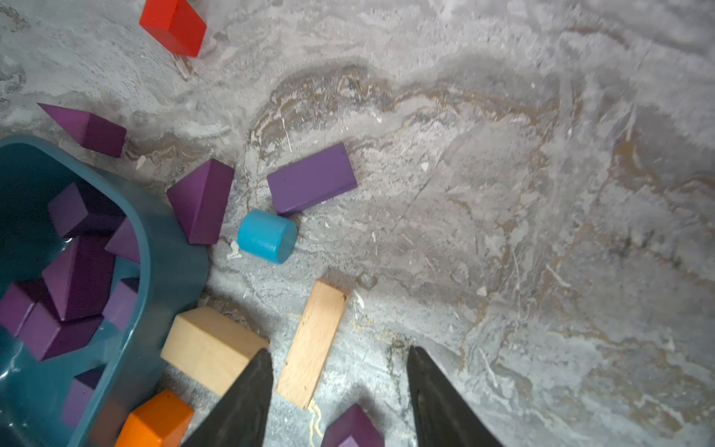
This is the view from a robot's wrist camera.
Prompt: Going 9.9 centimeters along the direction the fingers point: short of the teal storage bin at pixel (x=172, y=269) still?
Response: No

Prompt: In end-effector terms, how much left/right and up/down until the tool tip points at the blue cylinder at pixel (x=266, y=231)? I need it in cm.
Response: Left by 5.1 centimeters; up by 0.9 centimeters

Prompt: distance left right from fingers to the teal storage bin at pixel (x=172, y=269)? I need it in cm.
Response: Left by 10.9 centimeters

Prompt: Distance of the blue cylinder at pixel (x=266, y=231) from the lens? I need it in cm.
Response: 16.3 centimeters

